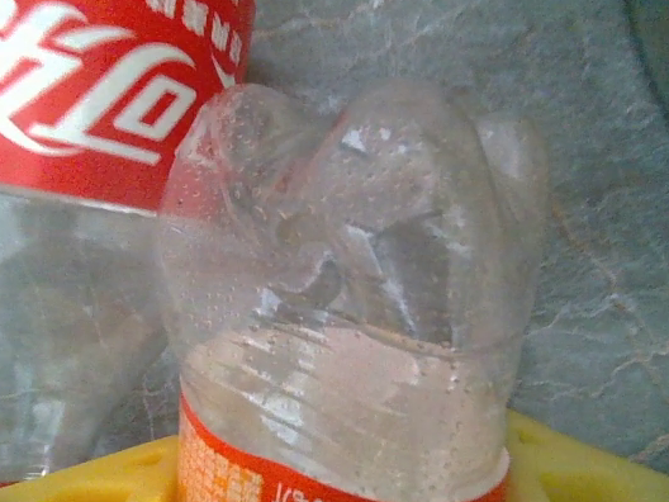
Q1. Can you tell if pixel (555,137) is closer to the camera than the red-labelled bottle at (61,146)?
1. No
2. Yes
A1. 1

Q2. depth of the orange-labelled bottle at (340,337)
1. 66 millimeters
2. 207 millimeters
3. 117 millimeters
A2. 1

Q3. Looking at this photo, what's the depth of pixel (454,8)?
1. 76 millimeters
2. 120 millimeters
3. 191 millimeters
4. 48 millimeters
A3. 2

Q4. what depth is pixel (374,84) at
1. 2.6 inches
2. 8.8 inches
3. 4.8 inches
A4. 3

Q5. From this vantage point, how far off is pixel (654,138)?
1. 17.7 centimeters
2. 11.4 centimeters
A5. 2

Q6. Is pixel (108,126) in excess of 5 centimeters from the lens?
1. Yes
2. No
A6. 1

